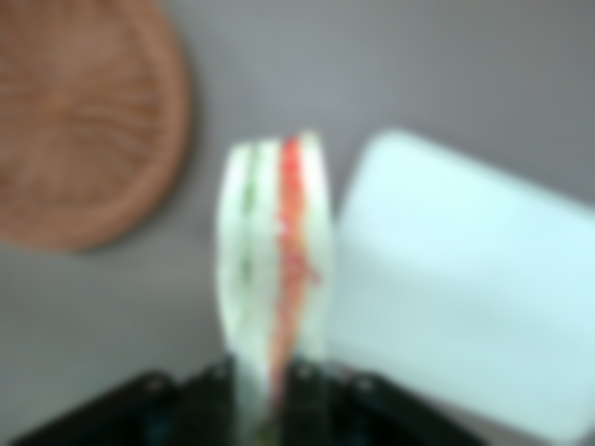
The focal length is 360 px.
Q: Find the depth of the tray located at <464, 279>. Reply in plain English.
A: The tray located at <464, 279> sits 16.1 in from the camera.
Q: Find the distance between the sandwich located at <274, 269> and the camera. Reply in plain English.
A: The depth of the sandwich located at <274, 269> is 5.5 in.
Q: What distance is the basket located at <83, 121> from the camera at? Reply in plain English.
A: The basket located at <83, 121> sits 14.7 in from the camera.
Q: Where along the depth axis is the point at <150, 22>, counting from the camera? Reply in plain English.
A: The point at <150, 22> has a depth from the camera of 12.3 in.
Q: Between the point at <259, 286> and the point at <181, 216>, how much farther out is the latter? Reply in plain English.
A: The depth of the point at <181, 216> exceeds that of the point at <259, 286> by 10.6 in.
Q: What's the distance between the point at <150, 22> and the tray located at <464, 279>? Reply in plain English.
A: The estimated distance from the tray located at <464, 279> to the point at <150, 22> is 16.1 in.
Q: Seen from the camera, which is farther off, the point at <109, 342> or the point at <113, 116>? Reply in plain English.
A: Between the point at <113, 116> and the point at <109, 342>, the one that lies farther from the camera is the point at <109, 342>.
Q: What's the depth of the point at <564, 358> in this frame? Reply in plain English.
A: The camera is separated from the point at <564, 358> by 16.6 in.
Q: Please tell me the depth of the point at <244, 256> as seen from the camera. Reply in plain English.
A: The depth of the point at <244, 256> is 5.7 in.
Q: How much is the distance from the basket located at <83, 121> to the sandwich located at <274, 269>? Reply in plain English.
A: Going straight from the basket located at <83, 121> to the sandwich located at <274, 269> covers 13.5 in.
